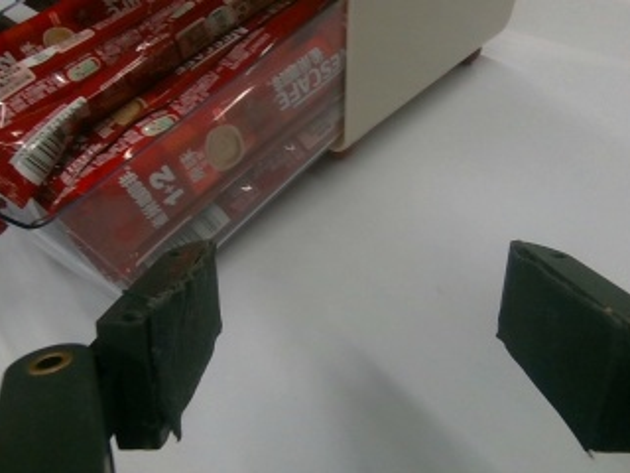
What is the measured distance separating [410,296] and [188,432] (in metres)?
0.090

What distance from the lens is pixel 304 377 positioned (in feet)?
0.472

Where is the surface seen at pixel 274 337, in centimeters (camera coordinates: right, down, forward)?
(-1.4, 3.6, 15.4)

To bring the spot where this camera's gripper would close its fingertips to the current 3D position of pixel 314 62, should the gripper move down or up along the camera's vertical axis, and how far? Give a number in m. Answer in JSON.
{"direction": "up", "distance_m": 0.067}

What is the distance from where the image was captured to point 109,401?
0.066m

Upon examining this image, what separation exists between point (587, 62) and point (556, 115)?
0.068m

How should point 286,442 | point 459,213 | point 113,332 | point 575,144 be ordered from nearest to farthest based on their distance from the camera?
point 113,332
point 286,442
point 459,213
point 575,144

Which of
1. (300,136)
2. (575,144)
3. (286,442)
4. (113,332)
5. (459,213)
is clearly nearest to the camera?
(113,332)

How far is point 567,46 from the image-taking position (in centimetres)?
27.8

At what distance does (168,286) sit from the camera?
0.076 m

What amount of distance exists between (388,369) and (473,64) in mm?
209

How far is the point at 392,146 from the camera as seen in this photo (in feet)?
0.715

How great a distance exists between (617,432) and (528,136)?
185 millimetres

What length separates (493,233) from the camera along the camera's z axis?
180 millimetres

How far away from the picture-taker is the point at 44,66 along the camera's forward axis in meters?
0.170

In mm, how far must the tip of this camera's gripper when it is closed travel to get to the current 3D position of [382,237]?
72

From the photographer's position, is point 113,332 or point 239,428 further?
point 239,428

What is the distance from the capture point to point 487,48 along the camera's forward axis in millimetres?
279

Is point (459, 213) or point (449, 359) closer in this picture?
point (449, 359)

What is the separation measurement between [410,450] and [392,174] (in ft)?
0.400

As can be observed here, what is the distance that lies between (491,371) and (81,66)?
19.4 cm

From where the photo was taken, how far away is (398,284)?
16.6cm

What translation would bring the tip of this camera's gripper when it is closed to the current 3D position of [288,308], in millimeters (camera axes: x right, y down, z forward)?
(-20, 20, 48)

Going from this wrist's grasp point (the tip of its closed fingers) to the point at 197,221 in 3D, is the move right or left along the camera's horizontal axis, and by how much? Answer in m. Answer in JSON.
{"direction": "left", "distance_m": 0.051}

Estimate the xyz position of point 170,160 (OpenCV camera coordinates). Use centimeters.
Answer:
(-4.3, -2.3, 12.8)

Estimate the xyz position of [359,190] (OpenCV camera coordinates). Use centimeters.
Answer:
(2.1, -2.2, 19.9)
